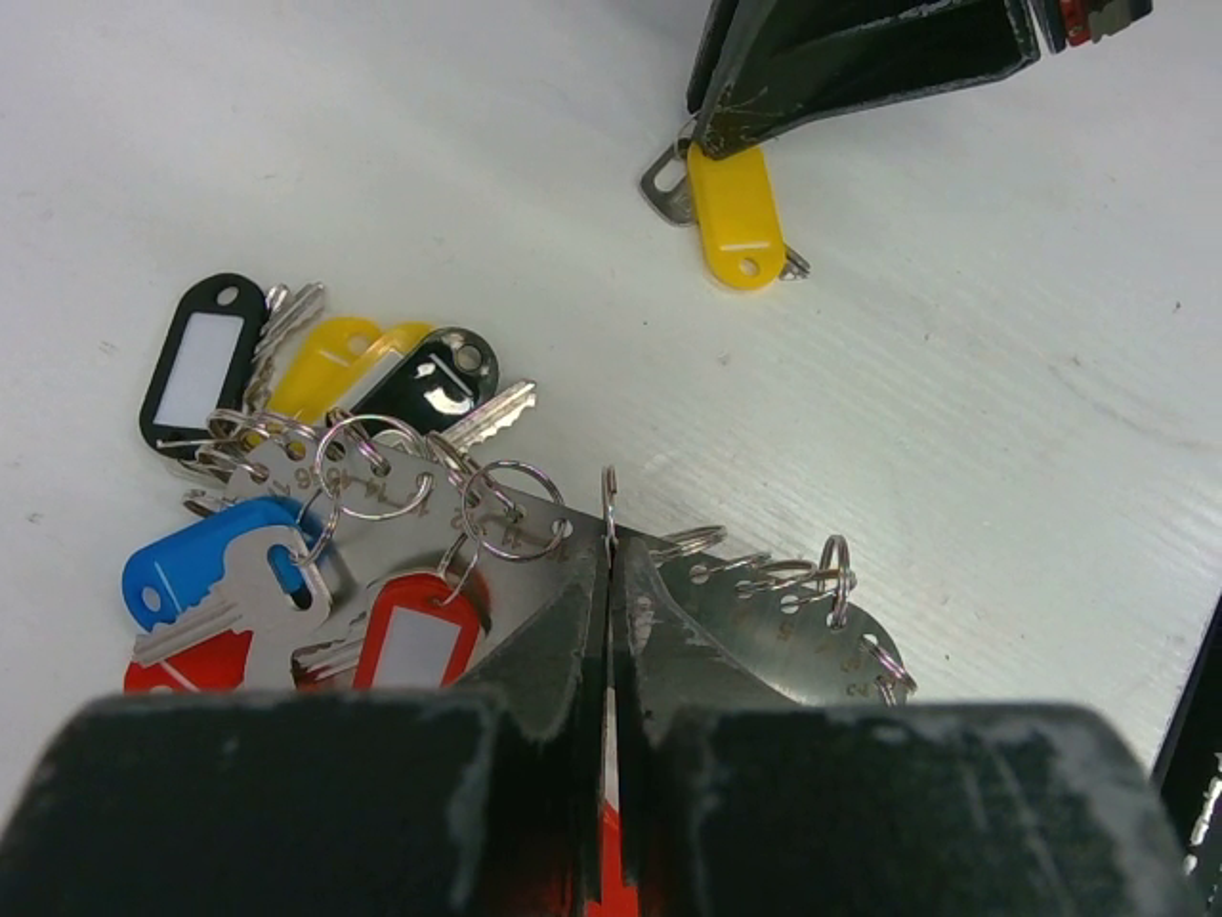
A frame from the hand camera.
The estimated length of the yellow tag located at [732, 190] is 0.036 meters.
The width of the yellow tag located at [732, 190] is 0.021 meters.
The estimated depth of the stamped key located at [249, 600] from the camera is 0.160 meters.
